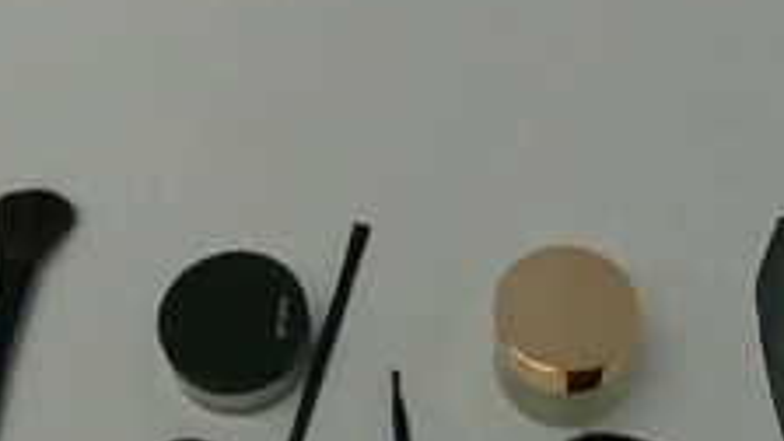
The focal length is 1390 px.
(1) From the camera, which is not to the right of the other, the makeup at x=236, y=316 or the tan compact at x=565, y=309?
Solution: The makeup.
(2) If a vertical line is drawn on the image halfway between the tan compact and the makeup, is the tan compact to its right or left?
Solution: Right.
